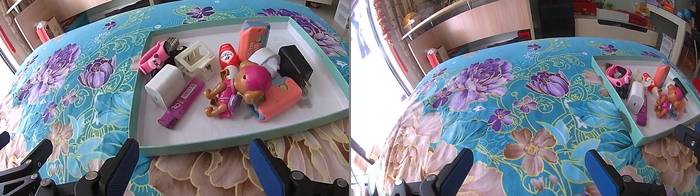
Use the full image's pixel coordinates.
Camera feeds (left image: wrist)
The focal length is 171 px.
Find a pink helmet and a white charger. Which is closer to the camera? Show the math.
Pink helmet: at (259, 78), depth ≈ 16.4 cm
White charger: at (163, 83), depth ≈ 19.6 cm
Depths: 16.4 < 19.6
Answer: pink helmet
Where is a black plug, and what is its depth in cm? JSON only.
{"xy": [295, 67], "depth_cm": 18.9}
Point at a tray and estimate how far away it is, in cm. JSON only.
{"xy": [193, 148], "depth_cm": 16.8}
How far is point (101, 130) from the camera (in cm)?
21.2
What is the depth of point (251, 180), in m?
0.152
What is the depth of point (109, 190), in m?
0.064
